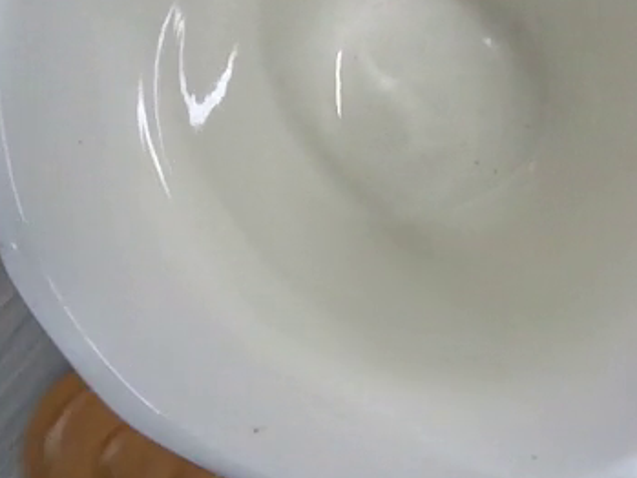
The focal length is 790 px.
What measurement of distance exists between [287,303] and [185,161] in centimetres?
2.1

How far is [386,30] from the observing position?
113 millimetres

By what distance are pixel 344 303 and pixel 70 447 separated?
0.327 meters

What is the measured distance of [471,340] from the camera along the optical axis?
92 millimetres

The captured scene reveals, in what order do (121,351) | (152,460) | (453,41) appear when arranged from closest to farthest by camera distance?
(121,351) → (453,41) → (152,460)

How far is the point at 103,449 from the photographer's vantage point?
386mm

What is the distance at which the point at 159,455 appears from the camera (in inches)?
15.12

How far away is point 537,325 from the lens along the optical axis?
0.090 metres

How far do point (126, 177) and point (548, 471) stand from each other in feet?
0.187

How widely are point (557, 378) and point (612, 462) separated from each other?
0.037 feet

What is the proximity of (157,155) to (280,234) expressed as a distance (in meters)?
0.017

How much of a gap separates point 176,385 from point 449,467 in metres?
0.030

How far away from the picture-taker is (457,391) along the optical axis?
0.287 feet

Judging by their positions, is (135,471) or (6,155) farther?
(135,471)

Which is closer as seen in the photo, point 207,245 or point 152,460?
point 207,245

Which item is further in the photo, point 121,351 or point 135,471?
point 135,471

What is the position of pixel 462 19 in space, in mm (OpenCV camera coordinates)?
(20, -31, 112)

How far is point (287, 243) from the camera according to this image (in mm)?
102

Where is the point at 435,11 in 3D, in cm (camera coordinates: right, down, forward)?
(1.7, -3.2, 11.2)

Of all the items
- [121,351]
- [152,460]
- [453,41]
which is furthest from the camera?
[152,460]

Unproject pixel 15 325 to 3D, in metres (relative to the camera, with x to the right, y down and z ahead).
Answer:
(-0.142, 0.043, 0.398)

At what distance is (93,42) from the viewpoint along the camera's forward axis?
0.307 feet

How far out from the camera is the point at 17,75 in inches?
3.48
